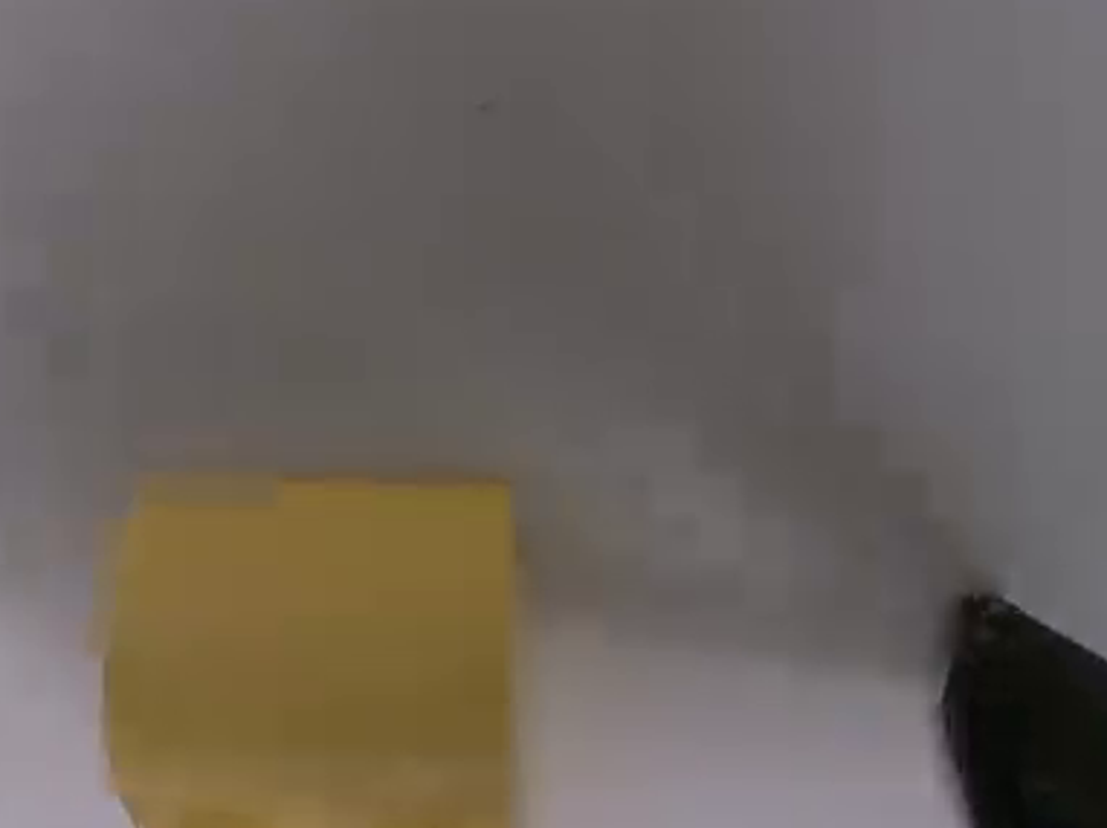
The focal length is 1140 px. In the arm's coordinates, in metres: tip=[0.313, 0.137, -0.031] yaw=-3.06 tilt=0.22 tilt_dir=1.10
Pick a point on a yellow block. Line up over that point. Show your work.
Yellow block: pixel (320, 678)
Going straight down, the gripper lands at: (429, 669)
Gap right in the picture ≈ -0.007 m
Gap up in the picture ≈ 0.007 m
Picture right, in the arm's axes = (cos(yaw), sin(yaw)) = (cos(-3.06), sin(-3.06)) = (-0.997, -0.082)
Picture up, in the arm's axes = (-sin(yaw), cos(yaw)) = (0.082, -0.997)
Move = gap right × picture right + gap up × picture up = -0.007 × (-0.997, -0.082) + 0.007 × (0.082, -0.997) = (0.008, -0.006) m
New position = tip + move = (0.313, 0.137) + (0.008, -0.006) = (0.321, 0.131) m
Distance to move = √(0.008² + (-0.006)²) = 0.010 m
Lined up before the move (within 0.02 m)? 0.010 < 0.02, so yes
